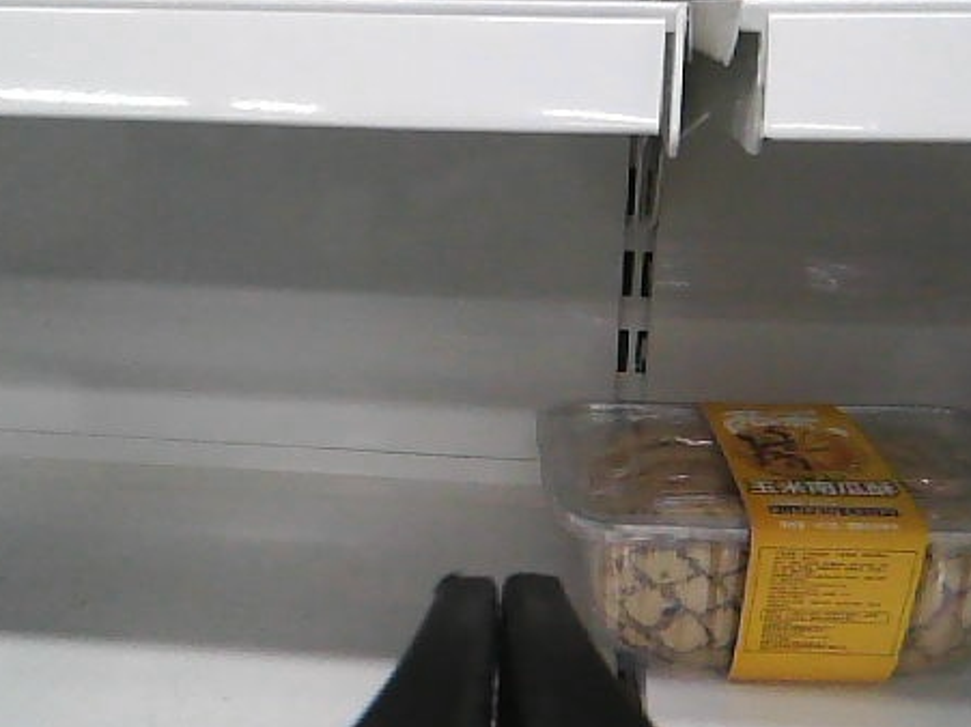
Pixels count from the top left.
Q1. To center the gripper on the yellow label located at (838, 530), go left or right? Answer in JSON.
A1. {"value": "right"}

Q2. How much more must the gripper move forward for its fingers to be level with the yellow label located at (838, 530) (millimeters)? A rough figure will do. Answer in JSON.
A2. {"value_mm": 292}

